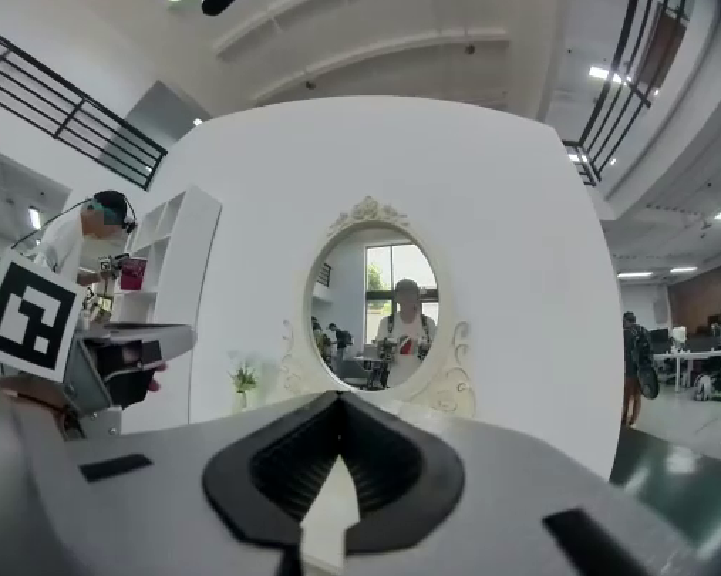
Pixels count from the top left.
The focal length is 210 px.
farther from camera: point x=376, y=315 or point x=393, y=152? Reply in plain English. Probably point x=393, y=152.
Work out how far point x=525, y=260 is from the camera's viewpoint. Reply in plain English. Depth: 23.3 inches.
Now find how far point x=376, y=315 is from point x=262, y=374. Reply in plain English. The distance is about 19.2 inches.
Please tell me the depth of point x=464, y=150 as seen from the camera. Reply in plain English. Depth: 29.6 inches.
